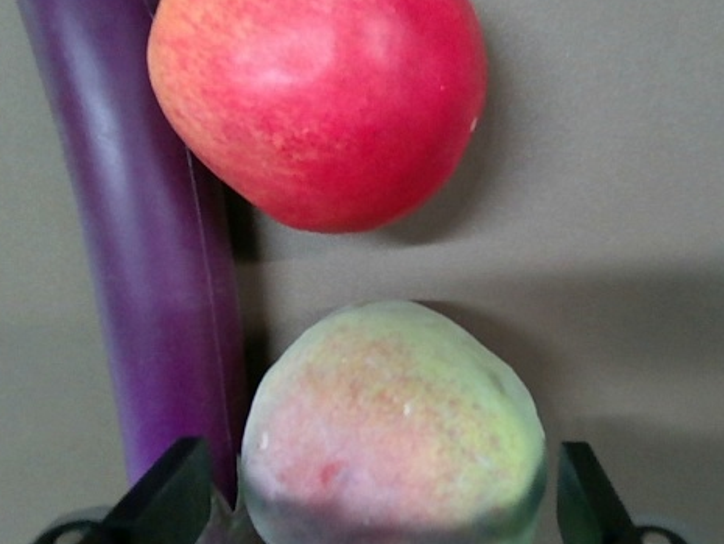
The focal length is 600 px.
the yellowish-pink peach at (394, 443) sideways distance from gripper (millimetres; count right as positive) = +3
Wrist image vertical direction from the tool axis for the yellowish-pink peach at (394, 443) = up
